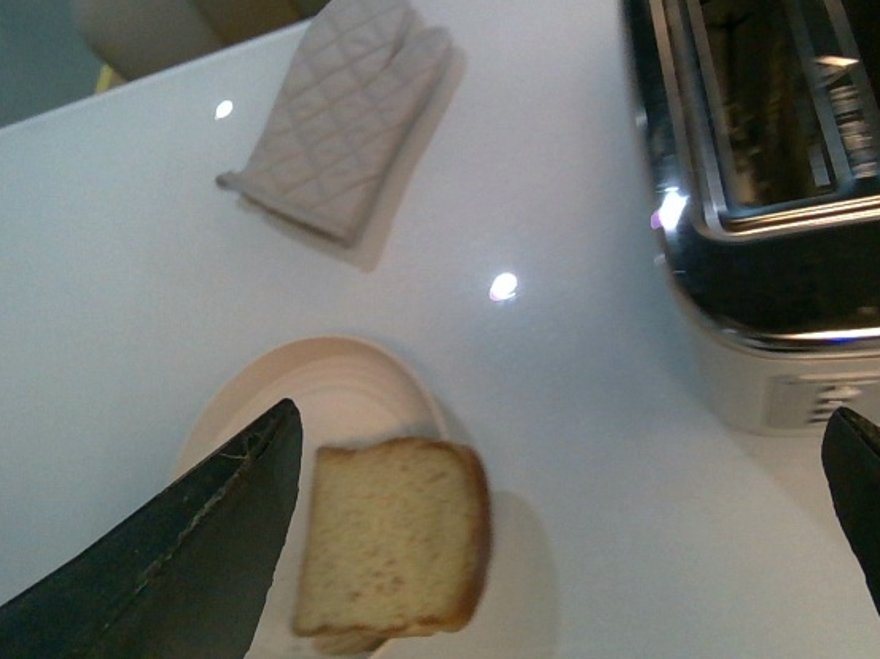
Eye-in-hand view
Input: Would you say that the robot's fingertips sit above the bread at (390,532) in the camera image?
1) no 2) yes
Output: 2
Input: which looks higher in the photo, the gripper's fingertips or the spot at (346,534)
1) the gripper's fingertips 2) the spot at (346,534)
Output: 1
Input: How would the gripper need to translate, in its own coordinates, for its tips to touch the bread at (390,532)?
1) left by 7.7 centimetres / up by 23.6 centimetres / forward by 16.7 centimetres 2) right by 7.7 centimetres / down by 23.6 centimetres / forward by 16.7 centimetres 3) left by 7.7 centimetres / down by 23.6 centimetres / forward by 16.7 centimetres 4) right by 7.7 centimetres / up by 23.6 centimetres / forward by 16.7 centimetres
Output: 3
